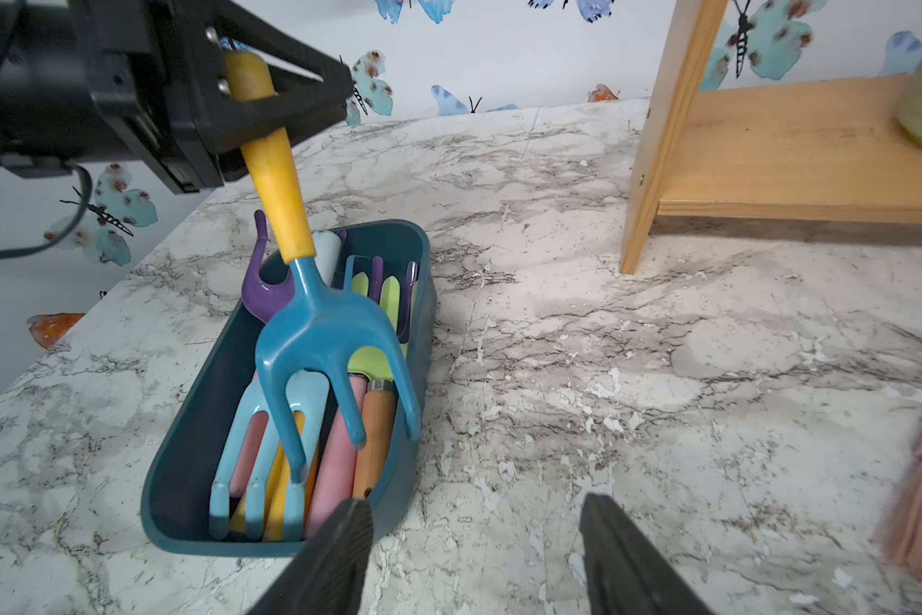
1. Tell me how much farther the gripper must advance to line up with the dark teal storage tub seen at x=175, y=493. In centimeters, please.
Looks like 9.1 centimeters.
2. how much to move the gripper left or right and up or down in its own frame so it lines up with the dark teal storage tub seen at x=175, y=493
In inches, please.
Go 7.0 inches left and 4.2 inches down.
